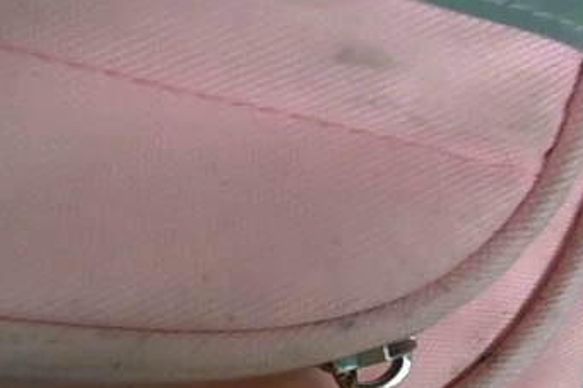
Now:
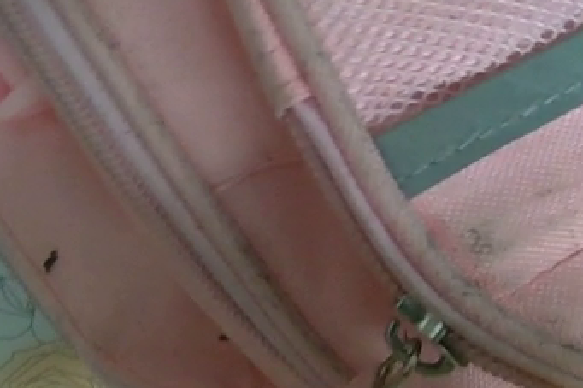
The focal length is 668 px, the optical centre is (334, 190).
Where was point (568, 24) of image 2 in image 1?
out of view
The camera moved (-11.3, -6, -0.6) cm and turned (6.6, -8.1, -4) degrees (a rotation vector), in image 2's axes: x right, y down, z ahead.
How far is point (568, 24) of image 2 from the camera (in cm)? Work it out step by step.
Match in image 1: out of view, so can't triangulate
Depth ≈ 9.8 cm
